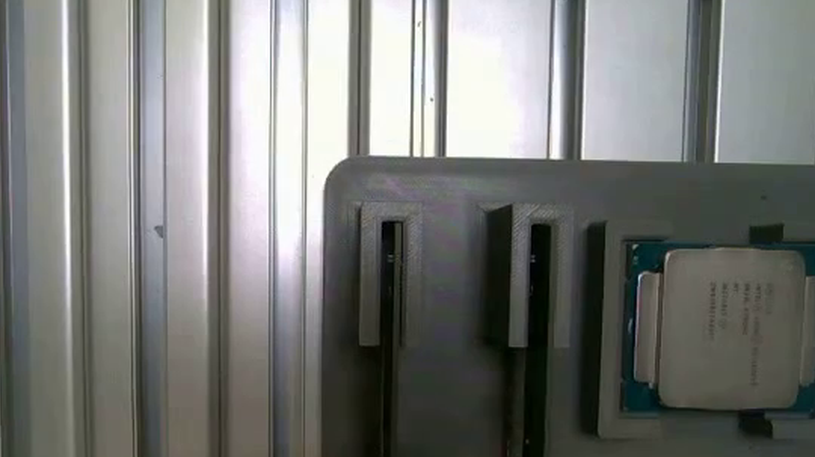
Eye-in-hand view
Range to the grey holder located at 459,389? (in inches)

6.5 in

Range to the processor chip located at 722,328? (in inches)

6.0 in

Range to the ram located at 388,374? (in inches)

5.8 in

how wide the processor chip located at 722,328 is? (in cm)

3.9 cm

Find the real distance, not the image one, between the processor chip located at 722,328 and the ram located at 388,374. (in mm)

87 mm

